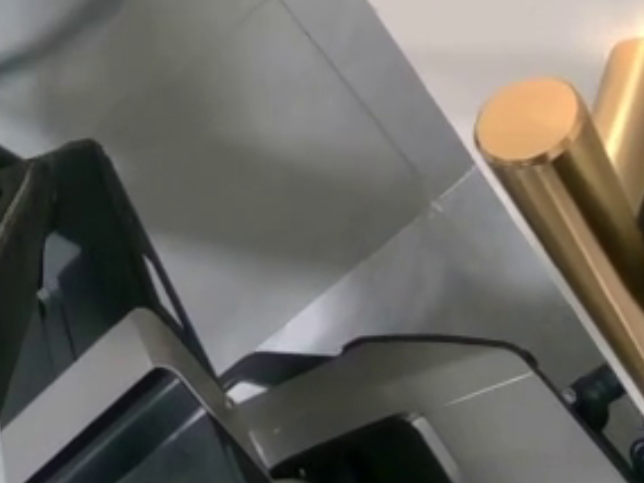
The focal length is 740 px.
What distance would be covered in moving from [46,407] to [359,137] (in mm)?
502

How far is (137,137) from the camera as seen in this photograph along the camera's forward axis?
752 millimetres

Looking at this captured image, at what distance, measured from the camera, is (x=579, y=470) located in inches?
19.60

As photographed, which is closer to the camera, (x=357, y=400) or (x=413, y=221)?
(x=357, y=400)

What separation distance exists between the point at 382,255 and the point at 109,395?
59.1 centimetres

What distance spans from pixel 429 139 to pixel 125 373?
1.809ft

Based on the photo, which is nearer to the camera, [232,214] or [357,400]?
[357,400]

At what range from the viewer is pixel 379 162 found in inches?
34.46

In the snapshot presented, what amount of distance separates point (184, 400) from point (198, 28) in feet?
1.29

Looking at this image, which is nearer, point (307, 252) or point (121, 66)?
point (121, 66)

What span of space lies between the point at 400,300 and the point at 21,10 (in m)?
0.54

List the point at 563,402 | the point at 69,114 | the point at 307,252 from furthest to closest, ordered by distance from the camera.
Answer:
the point at 307,252
the point at 69,114
the point at 563,402

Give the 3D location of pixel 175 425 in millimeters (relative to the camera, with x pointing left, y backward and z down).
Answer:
(82, -420, 102)

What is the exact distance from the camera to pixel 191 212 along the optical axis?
845 millimetres

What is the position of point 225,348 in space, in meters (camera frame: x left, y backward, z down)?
(0.135, -1.037, 0.146)

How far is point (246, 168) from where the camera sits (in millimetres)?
823

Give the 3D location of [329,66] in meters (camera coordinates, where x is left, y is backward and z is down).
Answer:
(-0.007, -0.761, -0.181)

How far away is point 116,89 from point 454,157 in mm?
416

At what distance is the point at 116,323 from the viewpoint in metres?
0.44

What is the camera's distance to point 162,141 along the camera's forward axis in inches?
30.03

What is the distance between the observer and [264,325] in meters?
1.02

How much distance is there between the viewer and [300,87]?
76.8 cm

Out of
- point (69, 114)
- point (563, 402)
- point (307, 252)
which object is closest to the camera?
point (563, 402)
